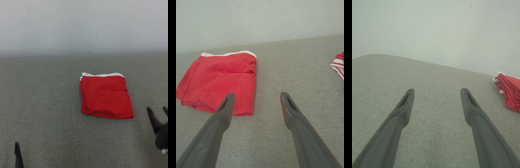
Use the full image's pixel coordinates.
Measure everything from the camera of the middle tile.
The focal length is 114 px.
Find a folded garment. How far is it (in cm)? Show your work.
Pixel: (219, 79)
Opposite edges: (182, 77), (255, 84)
Span in the image = sqrt((255 - 182)^2 + (84 - 77)^2) = 73 px
True span: about 16.1 cm
Distance = focal length * true span / span in the image = 114 * 16.1 / 73 = 25.1 cm
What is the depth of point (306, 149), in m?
0.062
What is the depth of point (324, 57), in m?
0.289
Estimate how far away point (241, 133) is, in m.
0.205
